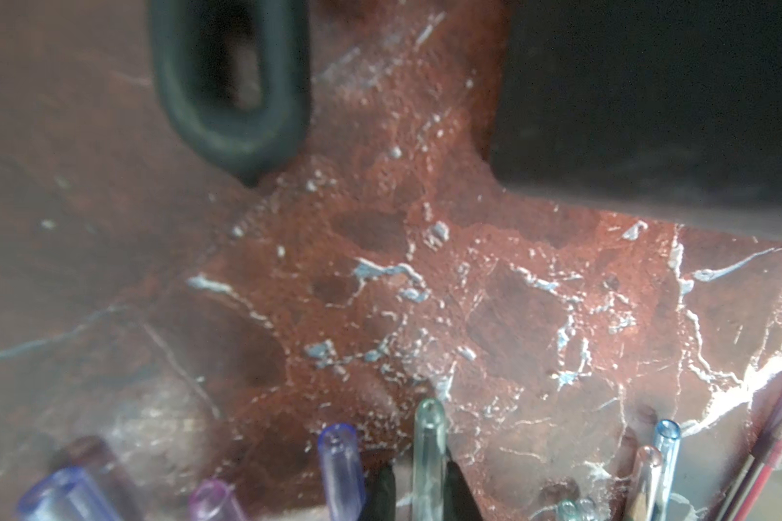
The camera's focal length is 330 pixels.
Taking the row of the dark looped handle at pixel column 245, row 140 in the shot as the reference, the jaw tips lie below it.
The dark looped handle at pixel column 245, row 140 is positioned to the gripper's left.
